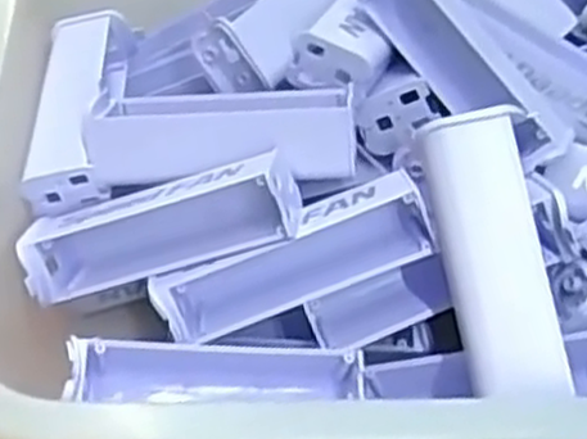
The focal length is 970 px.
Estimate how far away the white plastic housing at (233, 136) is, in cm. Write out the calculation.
Edges: (84, 144), (356, 132)
True size ≈ 10.2 cm
Apparent size = √((356 - 84)² + (144 - 132)²) = 272 px
Distance from the camera = focal length × true size / apparent size = 970 × 10.2 / 272 = 36.4 cm
